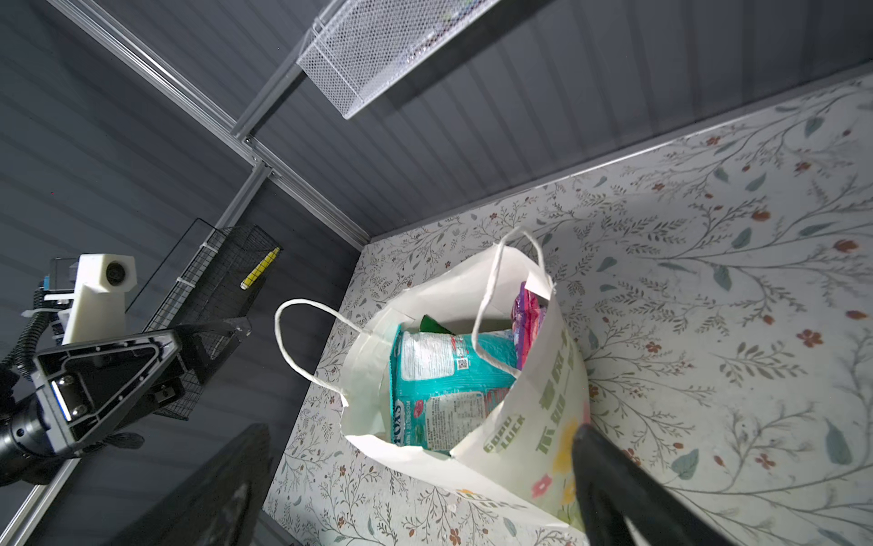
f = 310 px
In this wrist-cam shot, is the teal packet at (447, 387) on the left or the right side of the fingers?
For the teal packet at (447, 387), it's right.

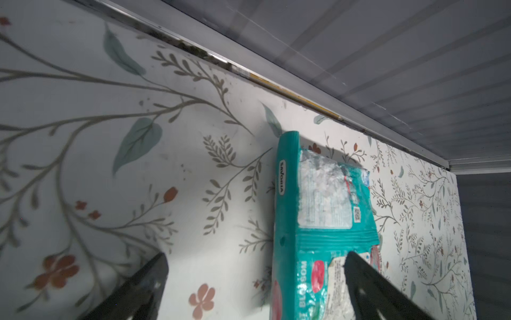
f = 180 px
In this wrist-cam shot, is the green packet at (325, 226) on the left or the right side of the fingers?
For the green packet at (325, 226), it's right.

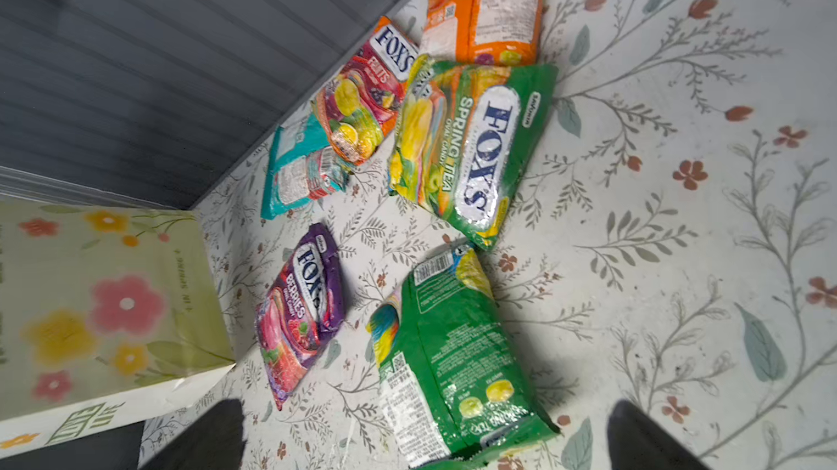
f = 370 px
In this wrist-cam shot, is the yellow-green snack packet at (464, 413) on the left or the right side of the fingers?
For the yellow-green snack packet at (464, 413), it's right.

